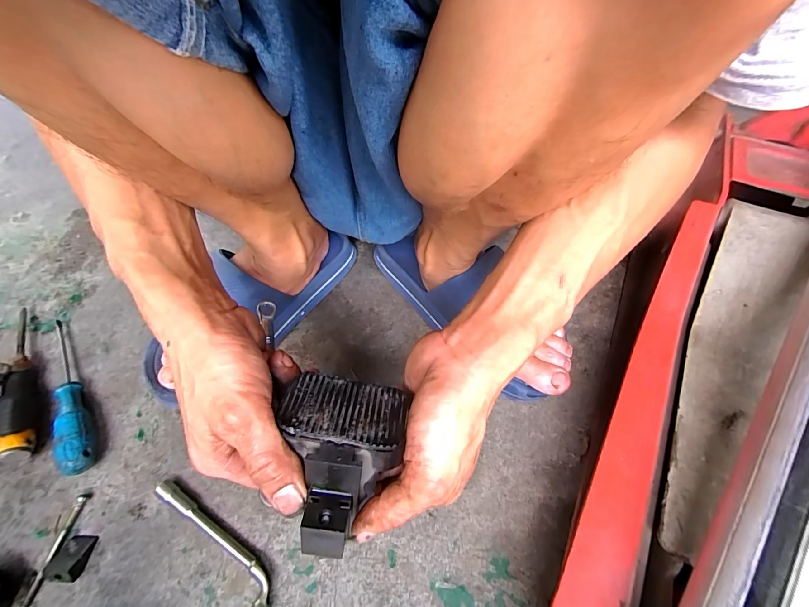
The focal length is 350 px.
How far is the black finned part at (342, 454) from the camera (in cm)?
20.4
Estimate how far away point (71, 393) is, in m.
0.350
